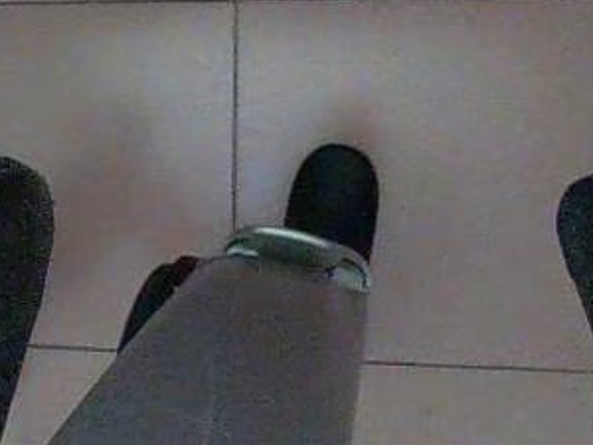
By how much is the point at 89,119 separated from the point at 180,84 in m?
0.082

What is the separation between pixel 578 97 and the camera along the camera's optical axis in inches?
25.03

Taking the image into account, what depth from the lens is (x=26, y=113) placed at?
2.143ft

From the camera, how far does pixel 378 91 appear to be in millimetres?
641

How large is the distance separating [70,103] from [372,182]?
0.845 feet

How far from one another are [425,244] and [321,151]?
11.4 centimetres

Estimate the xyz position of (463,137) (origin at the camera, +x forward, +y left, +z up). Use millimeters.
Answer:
(645, -132, 69)

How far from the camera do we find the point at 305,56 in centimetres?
63.8

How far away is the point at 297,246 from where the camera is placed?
38.6cm

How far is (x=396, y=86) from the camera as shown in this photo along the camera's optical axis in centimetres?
64.0

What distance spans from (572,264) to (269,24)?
558 millimetres

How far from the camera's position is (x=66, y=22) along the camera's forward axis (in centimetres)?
63.9

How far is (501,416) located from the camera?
0.680 m

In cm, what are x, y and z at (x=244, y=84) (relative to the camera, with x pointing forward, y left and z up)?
(64.3, 4.4, 11.3)

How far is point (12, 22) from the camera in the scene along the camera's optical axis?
0.640 meters

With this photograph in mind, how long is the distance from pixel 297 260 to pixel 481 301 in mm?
334

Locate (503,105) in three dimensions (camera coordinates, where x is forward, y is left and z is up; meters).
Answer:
(0.639, -0.162, 0.093)

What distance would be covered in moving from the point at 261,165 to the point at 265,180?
0.013 metres
